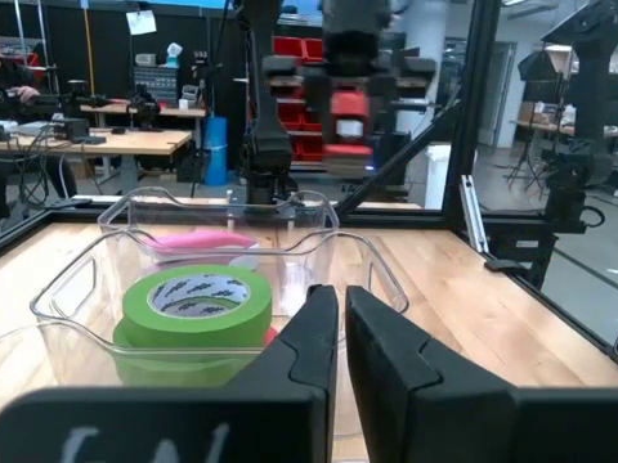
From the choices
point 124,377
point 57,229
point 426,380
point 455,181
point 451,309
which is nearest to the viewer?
point 426,380

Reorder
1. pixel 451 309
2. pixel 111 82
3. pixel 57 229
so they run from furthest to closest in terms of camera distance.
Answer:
pixel 111 82
pixel 57 229
pixel 451 309

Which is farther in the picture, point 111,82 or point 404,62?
point 111,82

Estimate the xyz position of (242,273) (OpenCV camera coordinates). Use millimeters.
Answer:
(-62, 39, 390)

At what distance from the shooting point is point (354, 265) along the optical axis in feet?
2.02

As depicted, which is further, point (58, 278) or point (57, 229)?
point (57, 229)

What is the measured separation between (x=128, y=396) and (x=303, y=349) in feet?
0.13

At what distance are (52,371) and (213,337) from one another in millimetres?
171

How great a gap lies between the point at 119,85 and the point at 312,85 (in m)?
3.72

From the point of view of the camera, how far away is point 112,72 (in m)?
3.54

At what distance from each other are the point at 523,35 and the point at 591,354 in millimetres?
4354

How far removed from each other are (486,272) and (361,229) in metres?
0.24

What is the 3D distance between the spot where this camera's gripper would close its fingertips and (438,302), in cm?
44.6

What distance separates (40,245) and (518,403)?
28.47 inches

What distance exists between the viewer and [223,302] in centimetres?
34.5

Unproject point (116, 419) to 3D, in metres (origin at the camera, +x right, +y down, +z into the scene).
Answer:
(-0.016, 0.016, 0.034)

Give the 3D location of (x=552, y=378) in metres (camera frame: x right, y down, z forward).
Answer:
(0.229, 0.139, 0.389)

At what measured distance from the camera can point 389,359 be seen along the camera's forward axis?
67 mm

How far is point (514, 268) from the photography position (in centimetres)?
62.4

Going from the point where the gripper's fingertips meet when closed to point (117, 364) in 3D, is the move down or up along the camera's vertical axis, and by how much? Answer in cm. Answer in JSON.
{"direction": "down", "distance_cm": 6.7}

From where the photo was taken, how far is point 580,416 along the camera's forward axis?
0.04m

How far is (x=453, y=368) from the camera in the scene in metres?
0.06

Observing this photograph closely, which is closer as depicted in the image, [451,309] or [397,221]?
[451,309]

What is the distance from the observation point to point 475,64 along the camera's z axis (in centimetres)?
70.3

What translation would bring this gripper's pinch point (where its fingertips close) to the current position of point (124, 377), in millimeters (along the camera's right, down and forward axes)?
(-133, 78, 166)

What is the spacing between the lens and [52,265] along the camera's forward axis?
1.839ft

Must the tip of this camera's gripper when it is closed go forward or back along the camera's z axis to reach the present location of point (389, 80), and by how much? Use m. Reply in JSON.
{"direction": "forward", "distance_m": 0.326}
